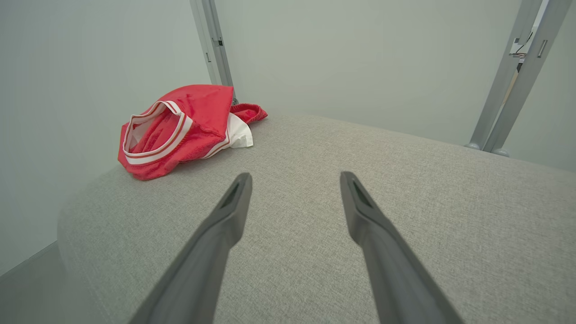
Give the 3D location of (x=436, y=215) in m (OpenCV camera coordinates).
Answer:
(0.163, 0.061, 0.243)

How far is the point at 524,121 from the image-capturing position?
50.7cm

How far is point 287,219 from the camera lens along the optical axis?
0.261 meters

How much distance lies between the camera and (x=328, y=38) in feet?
2.271

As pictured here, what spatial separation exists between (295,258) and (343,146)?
0.713 feet

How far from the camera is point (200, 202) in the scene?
0.305 m

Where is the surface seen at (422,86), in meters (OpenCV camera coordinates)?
(0.366, -0.203, 0.601)

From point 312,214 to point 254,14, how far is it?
32.45 inches

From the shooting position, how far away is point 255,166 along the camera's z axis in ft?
1.169

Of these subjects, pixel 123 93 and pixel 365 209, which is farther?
pixel 123 93

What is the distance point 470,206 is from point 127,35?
35.76 inches

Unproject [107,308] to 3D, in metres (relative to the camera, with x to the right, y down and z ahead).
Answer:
(-0.189, 0.155, 0.221)

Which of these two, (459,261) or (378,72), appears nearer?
(459,261)

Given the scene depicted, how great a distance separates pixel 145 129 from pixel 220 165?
6.71 inches

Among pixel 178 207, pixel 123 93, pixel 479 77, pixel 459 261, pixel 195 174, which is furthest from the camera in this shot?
pixel 123 93

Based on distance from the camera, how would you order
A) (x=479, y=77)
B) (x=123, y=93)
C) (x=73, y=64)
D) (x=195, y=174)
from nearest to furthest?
1. (x=195, y=174)
2. (x=479, y=77)
3. (x=73, y=64)
4. (x=123, y=93)

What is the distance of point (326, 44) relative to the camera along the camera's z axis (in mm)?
704

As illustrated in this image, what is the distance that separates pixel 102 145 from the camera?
2.231ft

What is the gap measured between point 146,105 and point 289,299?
2.641 ft

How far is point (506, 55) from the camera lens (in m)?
0.473

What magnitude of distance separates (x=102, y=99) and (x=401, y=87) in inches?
34.69

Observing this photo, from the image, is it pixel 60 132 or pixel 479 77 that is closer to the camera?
pixel 479 77

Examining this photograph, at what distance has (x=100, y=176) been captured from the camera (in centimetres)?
40.4
